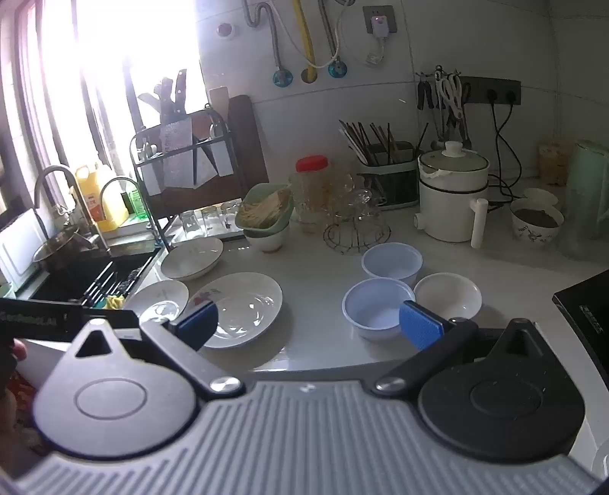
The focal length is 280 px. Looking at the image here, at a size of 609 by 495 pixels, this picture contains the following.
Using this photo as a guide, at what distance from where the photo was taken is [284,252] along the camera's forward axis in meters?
0.694

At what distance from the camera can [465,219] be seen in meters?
0.553

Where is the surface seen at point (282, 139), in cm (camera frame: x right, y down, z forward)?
(-7.5, -27.4, 80.2)

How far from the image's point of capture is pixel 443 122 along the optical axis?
2.195 feet

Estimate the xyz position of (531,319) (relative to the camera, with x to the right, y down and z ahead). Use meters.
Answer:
(0.394, 0.154, 0.360)

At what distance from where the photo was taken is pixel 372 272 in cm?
55.1

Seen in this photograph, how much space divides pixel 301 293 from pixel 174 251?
1.361ft

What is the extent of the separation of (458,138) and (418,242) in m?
0.332

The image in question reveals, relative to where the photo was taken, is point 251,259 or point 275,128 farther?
point 275,128

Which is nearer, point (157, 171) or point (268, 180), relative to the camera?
point (157, 171)

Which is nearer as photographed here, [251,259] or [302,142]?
[251,259]

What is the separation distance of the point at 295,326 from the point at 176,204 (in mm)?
543

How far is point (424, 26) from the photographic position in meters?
0.609

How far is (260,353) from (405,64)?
817mm

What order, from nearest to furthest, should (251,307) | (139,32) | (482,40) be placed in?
1. (251,307)
2. (482,40)
3. (139,32)

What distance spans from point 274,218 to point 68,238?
3.262 ft

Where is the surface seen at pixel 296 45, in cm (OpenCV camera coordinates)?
(-3.0, -51.0, 64.8)

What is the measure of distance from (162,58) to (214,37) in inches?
10.02

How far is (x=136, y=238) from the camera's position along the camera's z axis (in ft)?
3.105

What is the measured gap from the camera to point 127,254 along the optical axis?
856mm

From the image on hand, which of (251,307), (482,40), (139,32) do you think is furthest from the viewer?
(139,32)

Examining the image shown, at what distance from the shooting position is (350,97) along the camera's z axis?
0.736 metres

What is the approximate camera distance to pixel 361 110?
2.470 feet
